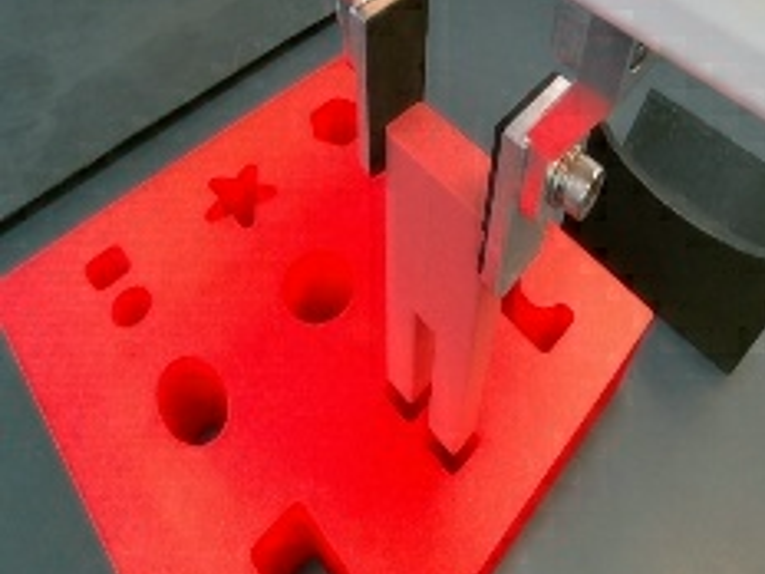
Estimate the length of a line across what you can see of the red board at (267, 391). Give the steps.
Physical span: about 23.5 cm
Opposite edges: (68, 237), (490, 565)
Span in pixels = sqrt((490 - 68)^2 + (565 - 237)^2) = 534 px
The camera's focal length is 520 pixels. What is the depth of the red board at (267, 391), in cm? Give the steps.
Distance from the camera = focal length * physical span / span in pixels = 520 * 23.5 / 534 = 22.9 cm
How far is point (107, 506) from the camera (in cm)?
19.7
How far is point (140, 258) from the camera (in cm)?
25.4
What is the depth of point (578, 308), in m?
0.25
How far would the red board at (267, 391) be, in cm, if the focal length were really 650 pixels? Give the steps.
Distance from the camera = focal length * physical span / span in pixels = 650 * 23.5 / 534 = 28.6 cm
